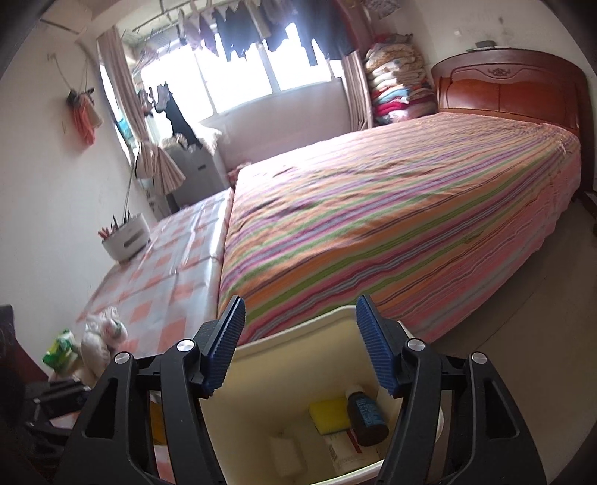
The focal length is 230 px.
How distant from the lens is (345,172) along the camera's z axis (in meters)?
0.657

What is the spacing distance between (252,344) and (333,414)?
7.28 inches

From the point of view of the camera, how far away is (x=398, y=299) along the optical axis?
0.377m

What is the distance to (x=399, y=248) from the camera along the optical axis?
1.160 feet

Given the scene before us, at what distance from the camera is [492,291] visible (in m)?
0.481

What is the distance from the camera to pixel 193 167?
1.955m

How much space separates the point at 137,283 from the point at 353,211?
1.843 ft

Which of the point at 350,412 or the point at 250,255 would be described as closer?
the point at 350,412

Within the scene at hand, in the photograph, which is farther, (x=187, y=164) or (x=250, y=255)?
(x=187, y=164)

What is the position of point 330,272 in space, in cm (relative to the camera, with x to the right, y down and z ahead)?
(4.4, 4.2, 34.1)

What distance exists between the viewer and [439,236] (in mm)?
365

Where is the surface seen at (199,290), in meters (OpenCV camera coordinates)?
(-0.177, 0.082, 0.373)

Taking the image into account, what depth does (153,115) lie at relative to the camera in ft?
5.105

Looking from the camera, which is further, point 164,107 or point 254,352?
point 164,107

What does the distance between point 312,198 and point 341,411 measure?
0.442m

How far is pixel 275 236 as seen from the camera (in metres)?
0.438

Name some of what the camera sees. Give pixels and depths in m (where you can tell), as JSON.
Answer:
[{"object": "white pen holder", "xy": [125, 239], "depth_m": 0.676}, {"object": "blue label", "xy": [366, 416], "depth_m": 0.227}, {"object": "green packet", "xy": [60, 349]}, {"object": "yellow sponge", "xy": [330, 416], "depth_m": 0.273}]

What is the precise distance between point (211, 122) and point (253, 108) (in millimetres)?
529
